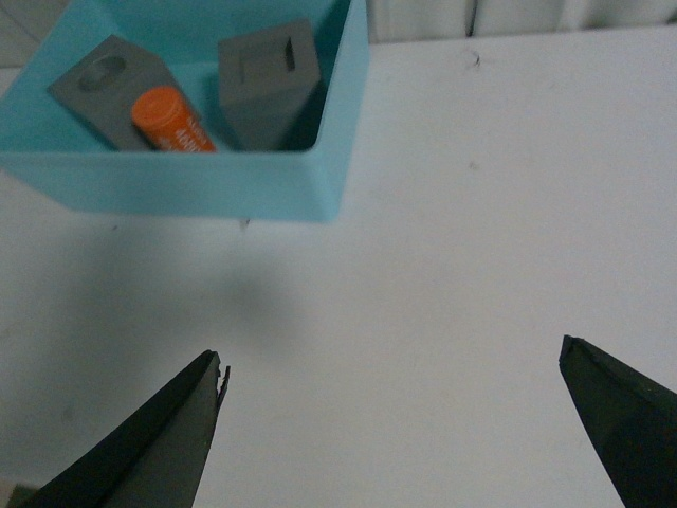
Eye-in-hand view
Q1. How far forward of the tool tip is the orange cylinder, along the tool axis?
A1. Roughly 29.7 cm.

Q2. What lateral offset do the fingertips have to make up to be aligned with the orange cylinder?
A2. I'd say 15.6 cm left.

